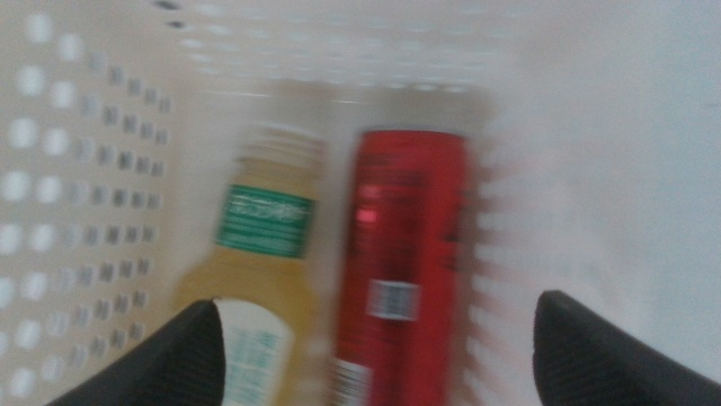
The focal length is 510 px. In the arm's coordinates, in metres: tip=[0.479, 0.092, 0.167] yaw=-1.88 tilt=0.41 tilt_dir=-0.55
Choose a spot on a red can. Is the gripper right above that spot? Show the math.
Red can: at (401, 248)
Going straight down, the gripper lands at: (344, 276)
Gap right in the picture ~ 0.024 m
Gap up in the picture ~ 0.014 m
Picture right, in the arm's axes = (cos(yaw), sin(yaw)) = (cos(-1.88), sin(-1.88)) = (-0.304, -0.953)
Picture up, in the arm's axes = (-sin(yaw), cos(yaw)) = (0.953, -0.304)
Move = gap right * picture right + gap up * picture up = 0.024 * (-0.304, -0.953) + 0.014 * (0.953, -0.304) = (0.006, -0.027) m
New position = tip + move = (0.479, 0.092) + (0.006, -0.027) = (0.485, 0.065) m
Distance to move = sqrt(0.006**2 + (-0.027)**2) = 0.028 m
Lined up (within 0.02 m)? 0.028 >= 0.02, so no
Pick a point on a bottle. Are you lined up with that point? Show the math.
Bottle: at (249, 275)
Going straight down, the gripper lands at: (344, 276)
Gap right in the picture ~ -0.043 m
Gap up in the picture ~ 0.005 m
Picture right, in the arm's axes = (cos(yaw), sin(yaw)) = (cos(-1.88), sin(-1.88)) = (-0.304, -0.953)
Picture up, in the arm's axes = (-sin(yaw), cos(yaw)) = (0.953, -0.304)
Move = gap right * picture right + gap up * picture up = -0.043 * (-0.304, -0.953) + 0.005 * (0.953, -0.304) = (0.018, 0.039) m
New position = tip + move = (0.479, 0.092) + (0.018, 0.039) = (0.497, 0.131) m
Distance to move = sqrt(0.018**2 + 0.039**2) = 0.043 m
Lined up (within 0.02 m)? 0.043 >= 0.02, so no
